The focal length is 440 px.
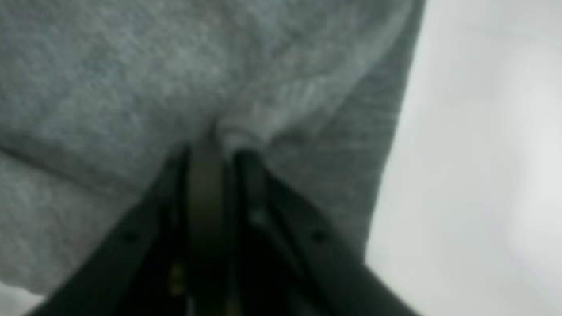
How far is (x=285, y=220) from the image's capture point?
0.09 meters

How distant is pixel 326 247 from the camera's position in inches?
3.17

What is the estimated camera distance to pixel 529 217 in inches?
4.33

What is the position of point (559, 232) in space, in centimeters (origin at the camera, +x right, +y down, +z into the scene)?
(6.4, 1.8, 10.8)

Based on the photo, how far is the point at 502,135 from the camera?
0.11 metres

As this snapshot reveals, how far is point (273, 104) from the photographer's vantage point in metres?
0.12

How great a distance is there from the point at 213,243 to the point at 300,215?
0.77 inches

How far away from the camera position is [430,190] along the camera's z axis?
0.12 metres

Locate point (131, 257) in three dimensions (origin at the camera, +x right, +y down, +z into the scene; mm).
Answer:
(-27, 18, 74)

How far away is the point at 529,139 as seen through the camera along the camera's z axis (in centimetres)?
11.1

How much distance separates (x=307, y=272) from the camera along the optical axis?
7.4 cm

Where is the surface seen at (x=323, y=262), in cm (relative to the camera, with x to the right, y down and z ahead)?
(0.7, 1.8, 7.6)

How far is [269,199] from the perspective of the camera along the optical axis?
0.10 m
